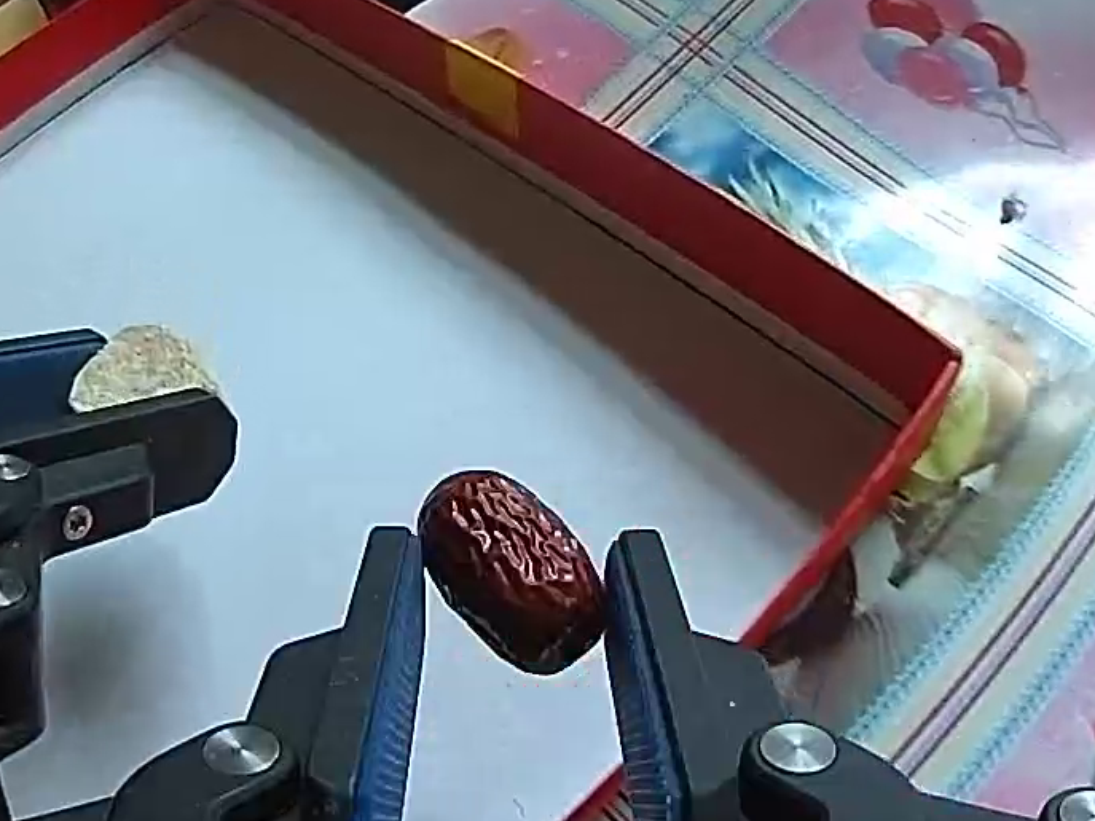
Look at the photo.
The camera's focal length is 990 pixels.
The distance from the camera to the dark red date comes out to 11.6 centimeters.
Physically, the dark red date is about 2.9 centimeters in length.
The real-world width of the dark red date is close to 1.8 centimeters.
